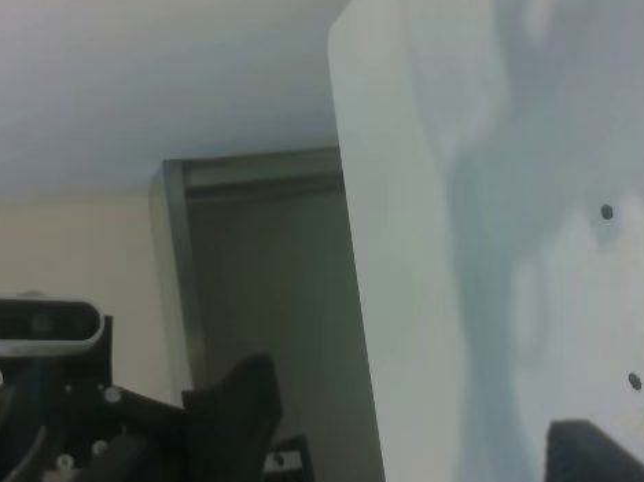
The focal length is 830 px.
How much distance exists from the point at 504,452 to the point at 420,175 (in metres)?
0.19

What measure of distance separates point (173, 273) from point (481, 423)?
649mm

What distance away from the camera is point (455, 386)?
1.854 ft

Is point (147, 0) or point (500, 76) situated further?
point (147, 0)

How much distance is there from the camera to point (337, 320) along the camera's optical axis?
1155 mm

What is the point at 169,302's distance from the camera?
1150 mm

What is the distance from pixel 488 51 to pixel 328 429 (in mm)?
770

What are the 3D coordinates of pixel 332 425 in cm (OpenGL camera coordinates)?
(1.5, -25.2, -114.1)

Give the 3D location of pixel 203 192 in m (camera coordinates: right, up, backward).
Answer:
(-0.157, 0.064, -1.111)

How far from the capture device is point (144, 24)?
2.158ft

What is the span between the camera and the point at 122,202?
117.2 cm

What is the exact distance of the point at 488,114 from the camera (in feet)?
1.55

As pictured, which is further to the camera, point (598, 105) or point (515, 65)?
point (515, 65)

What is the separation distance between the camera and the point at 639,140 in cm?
35.0

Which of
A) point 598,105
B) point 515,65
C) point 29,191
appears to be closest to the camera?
point 598,105

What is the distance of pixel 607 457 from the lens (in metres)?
0.10

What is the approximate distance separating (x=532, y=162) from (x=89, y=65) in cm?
43.4

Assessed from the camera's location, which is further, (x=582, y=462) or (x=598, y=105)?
(x=598, y=105)

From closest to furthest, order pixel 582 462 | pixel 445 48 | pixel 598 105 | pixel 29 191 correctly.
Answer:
pixel 582 462 < pixel 598 105 < pixel 445 48 < pixel 29 191

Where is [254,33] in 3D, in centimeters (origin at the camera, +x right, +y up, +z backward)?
(-5.7, 17.5, -71.2)

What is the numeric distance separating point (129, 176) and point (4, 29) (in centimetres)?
46.2

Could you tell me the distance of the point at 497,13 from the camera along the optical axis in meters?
0.45

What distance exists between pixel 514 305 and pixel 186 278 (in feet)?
2.27
